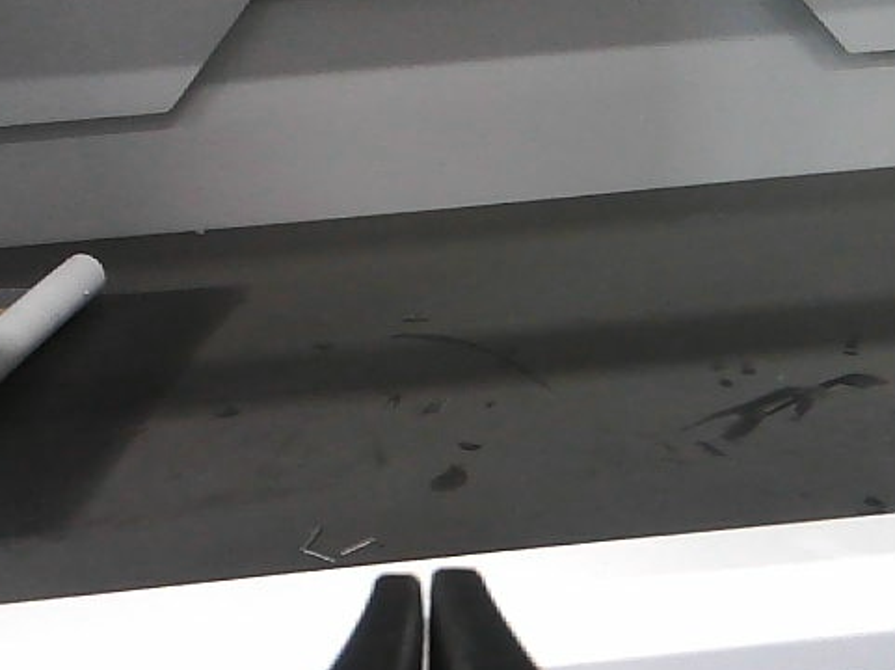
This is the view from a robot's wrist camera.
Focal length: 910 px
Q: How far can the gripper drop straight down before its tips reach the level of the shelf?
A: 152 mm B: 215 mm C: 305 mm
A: A
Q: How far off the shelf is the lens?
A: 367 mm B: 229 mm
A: B
